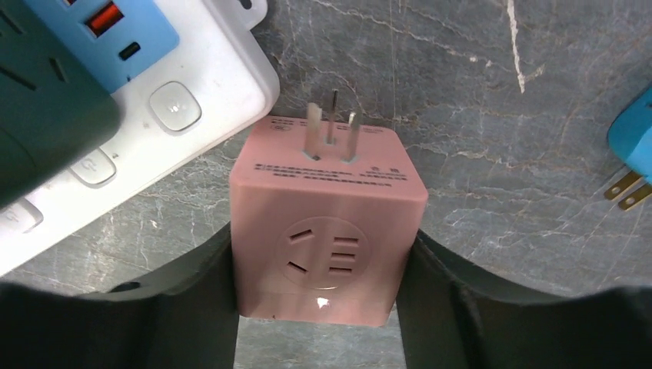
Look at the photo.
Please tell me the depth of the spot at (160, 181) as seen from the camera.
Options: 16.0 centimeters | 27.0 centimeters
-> 16.0 centimeters
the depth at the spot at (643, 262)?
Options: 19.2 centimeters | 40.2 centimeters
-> 19.2 centimeters
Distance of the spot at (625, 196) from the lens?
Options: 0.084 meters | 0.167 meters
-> 0.167 meters
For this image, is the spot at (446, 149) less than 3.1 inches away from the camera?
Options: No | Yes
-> No
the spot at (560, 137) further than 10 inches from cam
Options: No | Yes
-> No
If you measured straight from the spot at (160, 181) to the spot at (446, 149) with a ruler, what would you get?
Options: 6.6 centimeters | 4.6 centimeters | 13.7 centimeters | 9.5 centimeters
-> 13.7 centimeters
